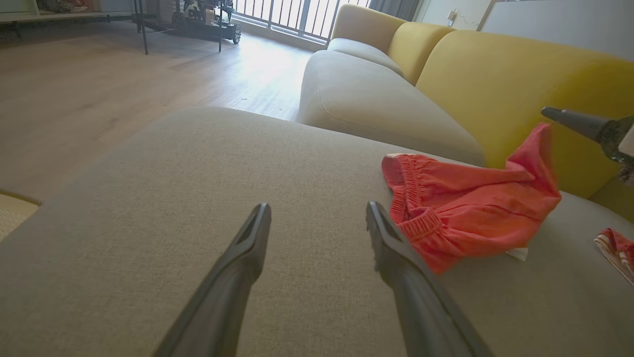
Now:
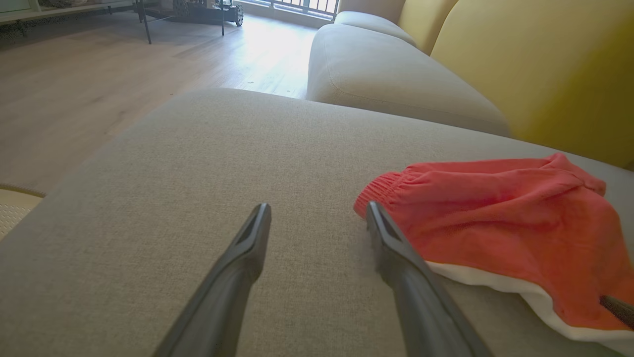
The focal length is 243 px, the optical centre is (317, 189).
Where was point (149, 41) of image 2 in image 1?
[146, 52]
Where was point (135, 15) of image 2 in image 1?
[134, 25]
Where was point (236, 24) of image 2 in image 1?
[233, 41]
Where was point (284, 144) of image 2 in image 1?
[275, 165]
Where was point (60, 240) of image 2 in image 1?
[62, 245]
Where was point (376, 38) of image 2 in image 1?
[366, 66]
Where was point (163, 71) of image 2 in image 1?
[158, 82]
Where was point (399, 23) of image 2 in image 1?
[388, 53]
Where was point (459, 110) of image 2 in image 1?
[439, 139]
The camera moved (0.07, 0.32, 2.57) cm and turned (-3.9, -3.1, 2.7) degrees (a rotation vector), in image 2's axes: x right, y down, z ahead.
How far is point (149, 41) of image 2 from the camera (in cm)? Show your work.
In image 1: (146, 52)
Lens distortion: small
Corrected for the turn = (146, 52) rotated by (3.9, 3.1, -2.7) degrees = (152, 43)
Shift in x = 152 − 149 = 3 px, too small to triangulate
Depth by eye ≈ 164.7 cm
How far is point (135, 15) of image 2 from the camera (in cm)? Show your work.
In image 1: (134, 25)
Lens distortion: too large to triangulate
Depth by eye ≈ 224.8 cm
